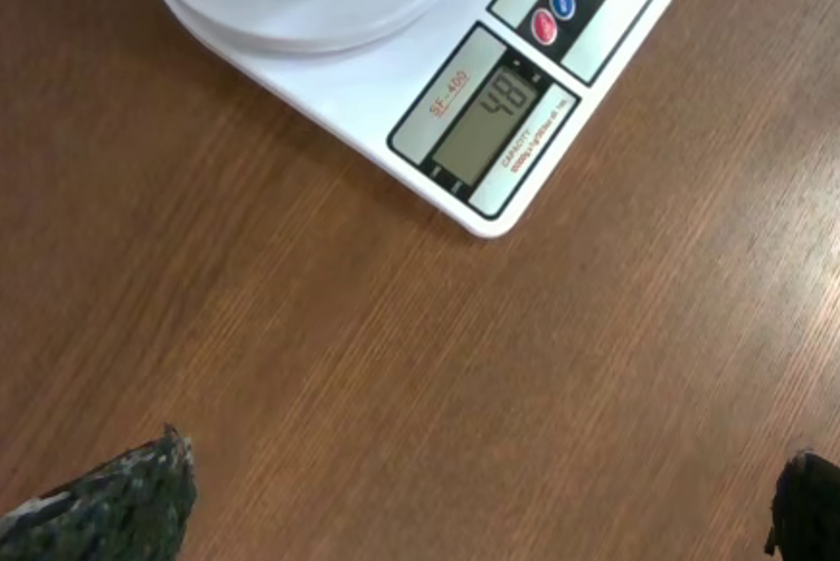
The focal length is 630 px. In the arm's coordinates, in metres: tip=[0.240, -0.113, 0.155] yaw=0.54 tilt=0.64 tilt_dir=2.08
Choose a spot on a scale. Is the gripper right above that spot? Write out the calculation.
Scale: pixel (513, 97)
Going straight down, the gripper lands at: (480, 413)
Gap right in the image ≈ 0.012 m
Gap up in the image ≈ 0.131 m
Image right, in the arm's axes = (cos(yaw), sin(yaw)) = (cos(0.54), sin(0.54)) = (0.858, 0.514)
Image up, in the arm's axes = (-sin(yaw), cos(yaw)) = (-0.514, 0.858)
Move = gap right * image right + gap up * image up = 0.012 * (0.858, 0.514) + 0.131 * (-0.514, 0.858) = (-0.057, 0.119) m
Target = tip + move = (0.240, -0.113) + (-0.057, 0.119) = (0.183, 0.006) m
Length of the move = sqrt((-0.057)^2 + 0.119^2) = 0.132 m
Lined up (within 0.02 m)? 0.132 >= 0.02, so no
